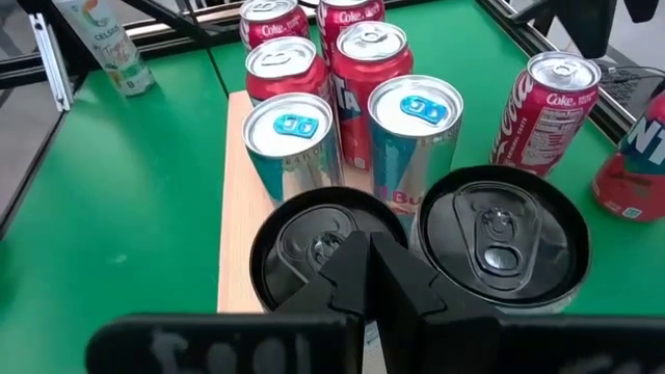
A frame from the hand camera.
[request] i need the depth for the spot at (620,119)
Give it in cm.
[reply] Around 38.3 centimetres
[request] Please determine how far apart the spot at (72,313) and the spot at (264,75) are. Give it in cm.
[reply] Around 30.0 centimetres
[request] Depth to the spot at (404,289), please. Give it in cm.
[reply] Around 6.8 centimetres
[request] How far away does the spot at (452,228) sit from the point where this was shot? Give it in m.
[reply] Around 0.116 metres
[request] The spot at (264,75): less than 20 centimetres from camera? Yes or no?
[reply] No
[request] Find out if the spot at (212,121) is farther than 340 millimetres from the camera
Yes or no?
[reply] Yes
